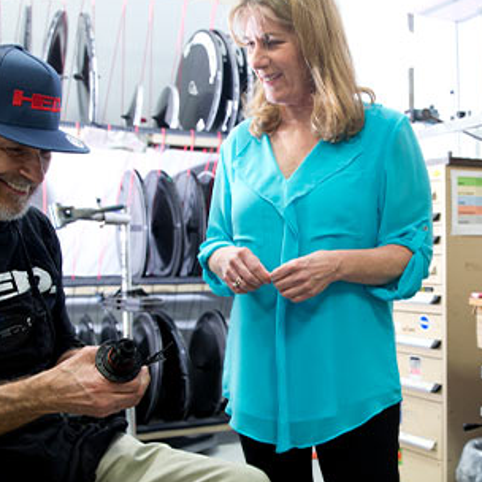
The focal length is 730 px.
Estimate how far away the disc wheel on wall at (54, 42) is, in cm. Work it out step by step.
Endpoints: (64, 9), (58, 73)
Real size ≈ 31.1 cm
Apparent size = √((64 − 58)² + (73 − 9)²) = 64 px
Distance = focal length × real size / apparent size = 730 × 31.1 / 64 = 354.7 cm
